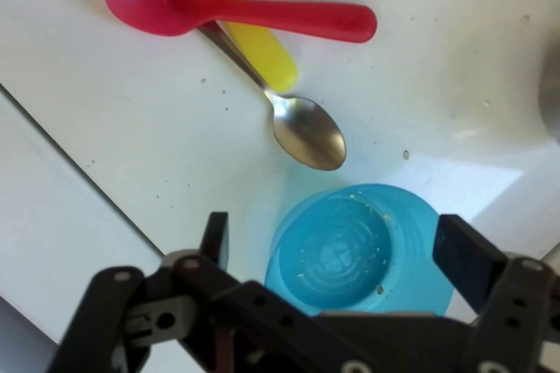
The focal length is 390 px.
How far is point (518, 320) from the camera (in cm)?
8.5
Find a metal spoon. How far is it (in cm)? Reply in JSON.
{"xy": [307, 133], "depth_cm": 23.5}
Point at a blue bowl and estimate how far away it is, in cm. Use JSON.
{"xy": [351, 263], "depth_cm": 27.1}
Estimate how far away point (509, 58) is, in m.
0.269
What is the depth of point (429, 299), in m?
0.247
